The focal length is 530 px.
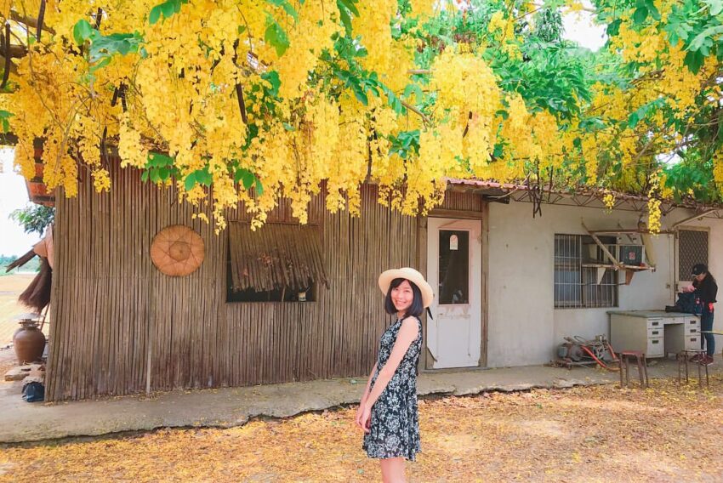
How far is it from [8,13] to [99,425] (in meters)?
3.10

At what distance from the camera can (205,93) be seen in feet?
9.16

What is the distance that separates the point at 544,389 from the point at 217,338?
383cm

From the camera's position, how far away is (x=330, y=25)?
103 inches

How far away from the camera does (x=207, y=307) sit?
18.2 ft

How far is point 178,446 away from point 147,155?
238 cm

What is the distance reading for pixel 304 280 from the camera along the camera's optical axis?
18.9 feet

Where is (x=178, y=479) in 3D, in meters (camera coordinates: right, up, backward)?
(-1.23, -1.60, -3.58)

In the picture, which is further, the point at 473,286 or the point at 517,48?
the point at 473,286

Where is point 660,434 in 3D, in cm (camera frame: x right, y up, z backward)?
(264, -171, -471)

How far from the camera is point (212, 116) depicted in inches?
110

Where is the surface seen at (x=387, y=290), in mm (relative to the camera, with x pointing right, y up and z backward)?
(147, -277, -3016)

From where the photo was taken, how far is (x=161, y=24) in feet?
8.02

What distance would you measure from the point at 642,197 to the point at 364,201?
4280mm

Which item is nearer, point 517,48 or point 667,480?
point 667,480

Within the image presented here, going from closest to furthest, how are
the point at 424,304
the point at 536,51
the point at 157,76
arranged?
the point at 157,76
the point at 424,304
the point at 536,51

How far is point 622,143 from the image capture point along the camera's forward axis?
6.06m

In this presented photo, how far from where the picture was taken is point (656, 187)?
289 inches

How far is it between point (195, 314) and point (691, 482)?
447cm

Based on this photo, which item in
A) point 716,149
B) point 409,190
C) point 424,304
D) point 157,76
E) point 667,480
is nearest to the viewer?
point 157,76

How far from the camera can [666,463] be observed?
13.2ft

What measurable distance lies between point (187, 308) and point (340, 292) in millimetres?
1704

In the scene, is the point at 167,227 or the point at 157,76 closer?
the point at 157,76
